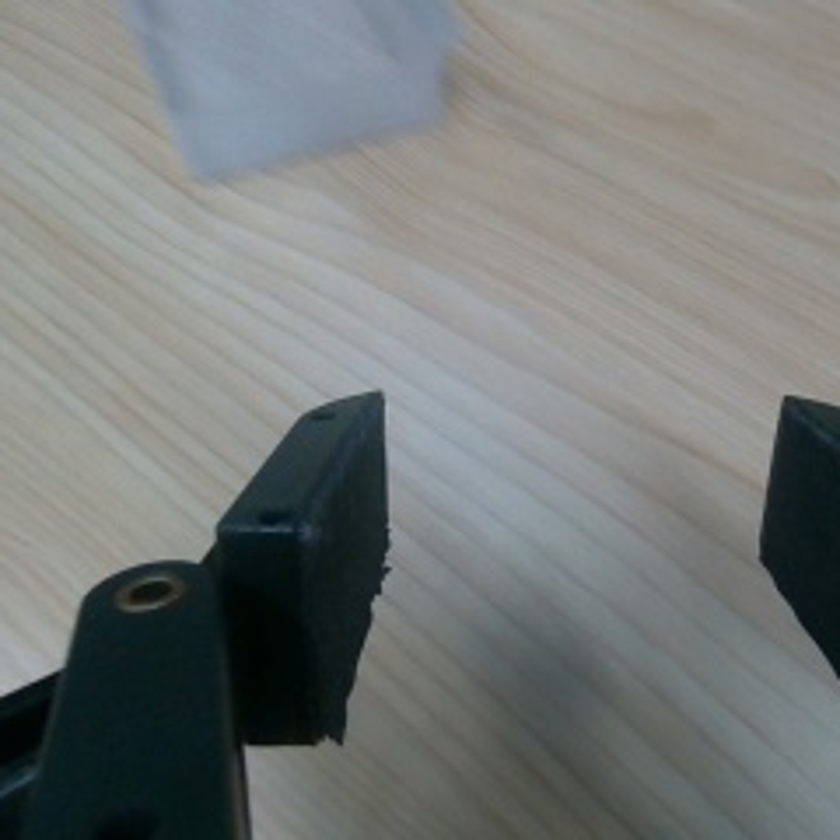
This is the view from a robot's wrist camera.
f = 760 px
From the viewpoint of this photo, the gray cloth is 21.5 cm away.
